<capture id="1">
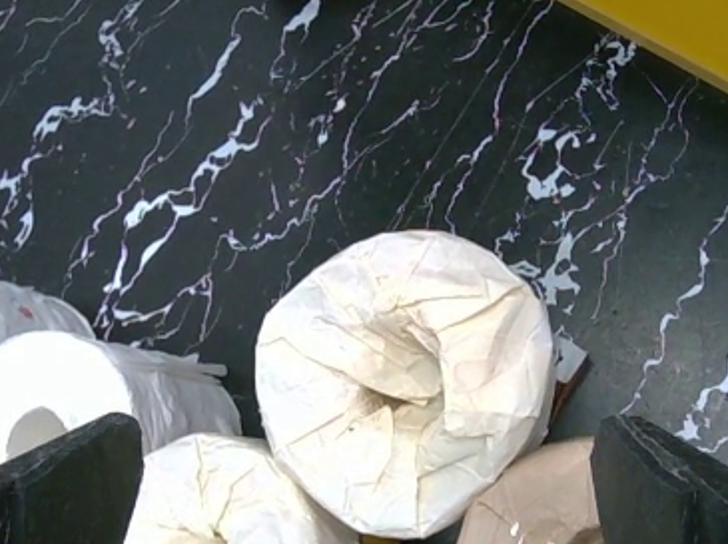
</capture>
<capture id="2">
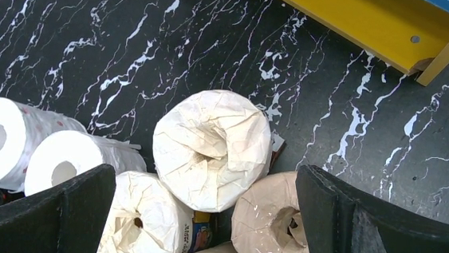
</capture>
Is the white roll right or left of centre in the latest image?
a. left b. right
a. left
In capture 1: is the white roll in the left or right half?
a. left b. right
a. left
